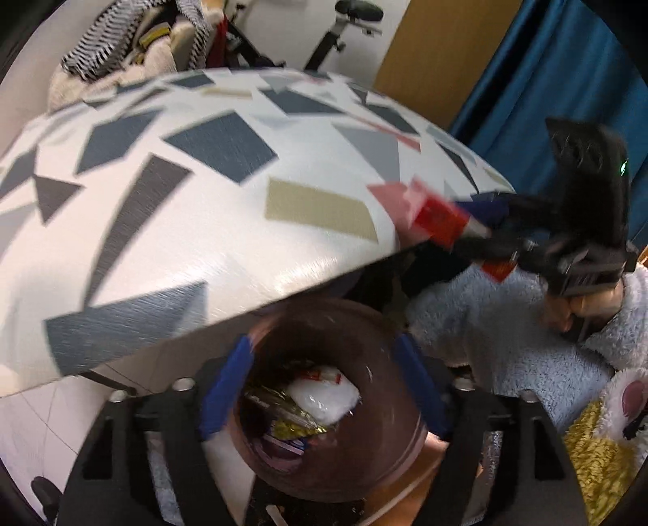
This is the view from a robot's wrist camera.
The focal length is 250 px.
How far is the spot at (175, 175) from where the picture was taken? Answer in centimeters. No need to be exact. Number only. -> 17
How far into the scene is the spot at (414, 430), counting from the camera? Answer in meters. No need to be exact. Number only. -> 0.27
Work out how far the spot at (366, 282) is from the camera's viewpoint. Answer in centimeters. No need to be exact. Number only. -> 62
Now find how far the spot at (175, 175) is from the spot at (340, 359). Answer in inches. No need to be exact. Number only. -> 16
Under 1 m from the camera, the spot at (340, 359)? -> yes
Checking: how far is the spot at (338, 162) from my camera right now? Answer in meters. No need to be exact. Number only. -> 0.24
